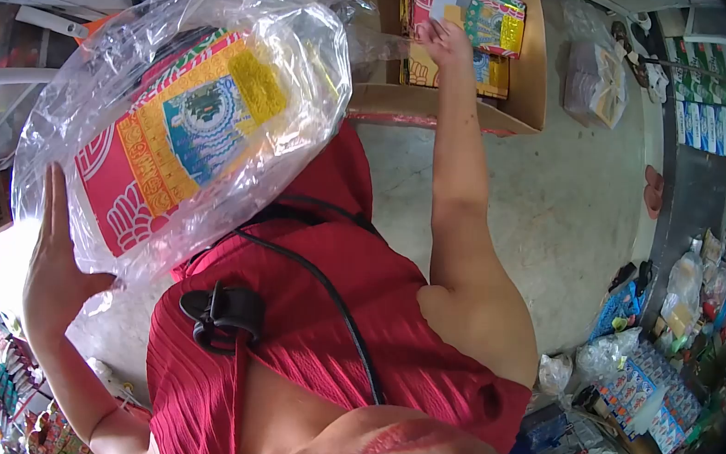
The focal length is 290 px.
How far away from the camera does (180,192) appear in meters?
0.260

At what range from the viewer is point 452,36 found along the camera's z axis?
1.204 feet

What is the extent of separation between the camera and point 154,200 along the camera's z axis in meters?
0.249

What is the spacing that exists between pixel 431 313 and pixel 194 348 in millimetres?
183

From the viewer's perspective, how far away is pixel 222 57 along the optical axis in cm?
22.6

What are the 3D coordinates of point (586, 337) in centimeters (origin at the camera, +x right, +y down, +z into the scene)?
(134.8, 66.8, 120.6)

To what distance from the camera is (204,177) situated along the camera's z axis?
26.6 centimetres

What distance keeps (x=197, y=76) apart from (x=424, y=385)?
13.19 inches

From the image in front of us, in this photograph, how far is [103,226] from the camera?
229 mm

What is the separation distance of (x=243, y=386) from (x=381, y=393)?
0.087 meters

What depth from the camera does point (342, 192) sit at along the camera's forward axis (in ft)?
1.435

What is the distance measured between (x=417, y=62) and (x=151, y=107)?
60.2 cm

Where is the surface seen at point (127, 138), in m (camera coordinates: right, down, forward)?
(-0.265, -0.098, 0.228)

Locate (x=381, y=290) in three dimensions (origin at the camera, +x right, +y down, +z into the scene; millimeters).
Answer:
(14, 47, 207)

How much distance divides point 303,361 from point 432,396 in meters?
0.080

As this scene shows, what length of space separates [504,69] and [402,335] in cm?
77.7

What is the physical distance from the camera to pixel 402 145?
29.63 inches

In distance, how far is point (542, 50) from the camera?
490 mm
